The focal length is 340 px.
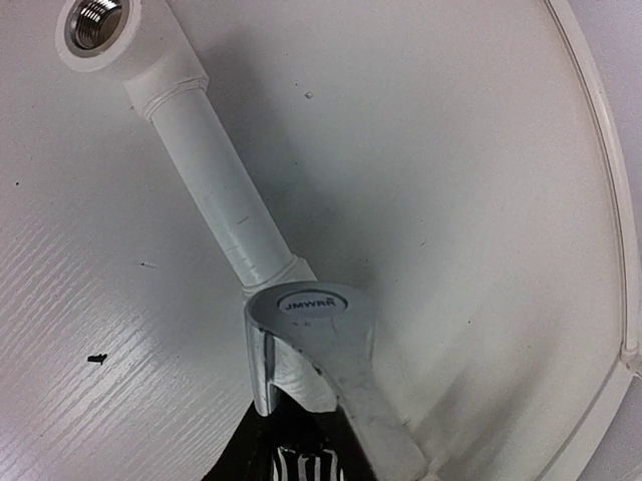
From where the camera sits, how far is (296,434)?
0.234 feet

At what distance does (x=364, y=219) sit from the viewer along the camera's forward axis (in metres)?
0.184

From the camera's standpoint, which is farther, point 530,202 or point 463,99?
point 530,202

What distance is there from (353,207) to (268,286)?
6.7 cm

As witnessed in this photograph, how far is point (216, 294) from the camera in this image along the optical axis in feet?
0.513

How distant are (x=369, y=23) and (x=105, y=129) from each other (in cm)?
16.0

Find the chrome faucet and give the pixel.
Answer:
(313, 335)

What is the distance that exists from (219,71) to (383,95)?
94 millimetres

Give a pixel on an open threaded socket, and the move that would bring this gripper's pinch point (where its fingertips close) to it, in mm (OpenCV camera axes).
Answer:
(94, 19), offset (-76, -127, -8)

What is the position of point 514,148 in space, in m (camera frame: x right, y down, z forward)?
(0.159, -0.067, 0.232)

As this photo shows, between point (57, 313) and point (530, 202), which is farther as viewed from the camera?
point (530, 202)

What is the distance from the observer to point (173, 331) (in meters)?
0.149

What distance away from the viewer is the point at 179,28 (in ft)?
0.387

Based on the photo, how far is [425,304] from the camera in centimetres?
20.4

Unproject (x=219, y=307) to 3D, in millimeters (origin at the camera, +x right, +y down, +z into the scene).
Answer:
(-45, 35, 157)

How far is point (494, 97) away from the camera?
22.2 cm

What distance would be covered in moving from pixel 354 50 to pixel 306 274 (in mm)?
129

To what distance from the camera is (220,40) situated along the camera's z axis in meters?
0.150

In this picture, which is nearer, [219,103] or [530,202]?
[219,103]
